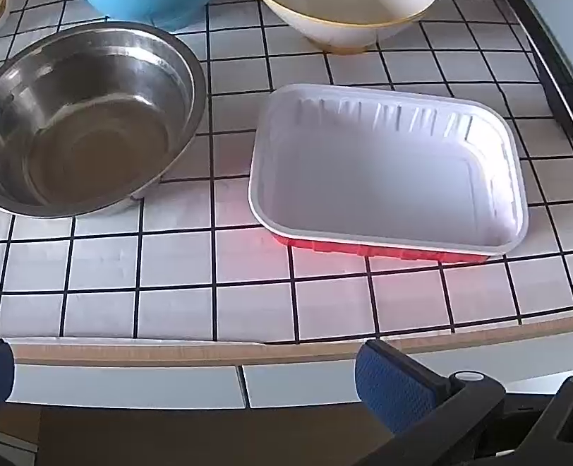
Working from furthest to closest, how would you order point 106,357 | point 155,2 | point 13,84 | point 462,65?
1. point 462,65
2. point 155,2
3. point 13,84
4. point 106,357

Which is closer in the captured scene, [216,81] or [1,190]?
[1,190]

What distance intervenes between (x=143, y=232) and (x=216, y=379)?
0.329ft

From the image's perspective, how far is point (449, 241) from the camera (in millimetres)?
322

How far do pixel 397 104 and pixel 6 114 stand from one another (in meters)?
0.269

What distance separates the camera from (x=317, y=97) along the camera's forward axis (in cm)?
34.1

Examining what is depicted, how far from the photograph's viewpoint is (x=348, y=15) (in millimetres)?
419

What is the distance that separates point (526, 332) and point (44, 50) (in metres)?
0.371

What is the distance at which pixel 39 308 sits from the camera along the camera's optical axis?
0.925 ft

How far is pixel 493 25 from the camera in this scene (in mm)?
437

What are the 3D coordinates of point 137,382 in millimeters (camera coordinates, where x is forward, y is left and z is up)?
(279, 83, -87)

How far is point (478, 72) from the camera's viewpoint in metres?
0.408

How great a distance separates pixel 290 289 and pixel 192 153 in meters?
0.122

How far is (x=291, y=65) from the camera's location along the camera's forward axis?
1.325 feet

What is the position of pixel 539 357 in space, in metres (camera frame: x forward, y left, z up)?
(0.299, -0.167, -0.080)

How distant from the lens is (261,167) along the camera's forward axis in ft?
1.011

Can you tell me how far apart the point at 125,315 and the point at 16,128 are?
0.155 meters

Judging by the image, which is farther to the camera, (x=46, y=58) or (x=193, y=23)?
(x=193, y=23)

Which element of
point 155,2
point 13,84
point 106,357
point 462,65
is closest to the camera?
point 106,357

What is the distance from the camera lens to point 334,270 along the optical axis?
29.9cm

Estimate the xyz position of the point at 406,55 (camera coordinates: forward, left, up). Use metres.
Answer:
(0.413, -0.107, 0.147)

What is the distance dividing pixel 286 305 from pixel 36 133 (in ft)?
0.694

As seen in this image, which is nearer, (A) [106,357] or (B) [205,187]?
(A) [106,357]
